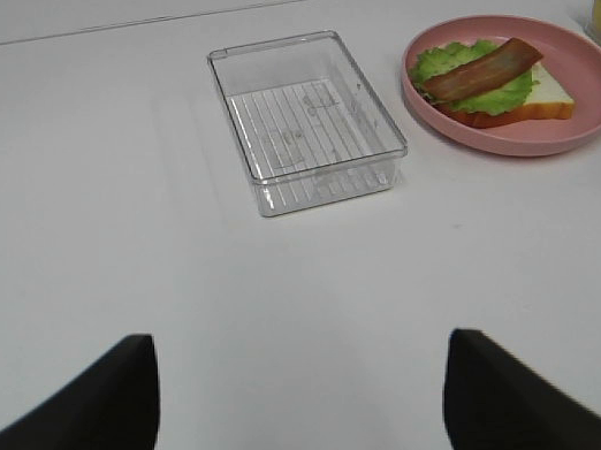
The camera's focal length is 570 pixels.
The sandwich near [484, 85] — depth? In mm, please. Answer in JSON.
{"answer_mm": 542}

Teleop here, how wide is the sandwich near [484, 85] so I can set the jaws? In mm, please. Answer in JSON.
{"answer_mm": 136}

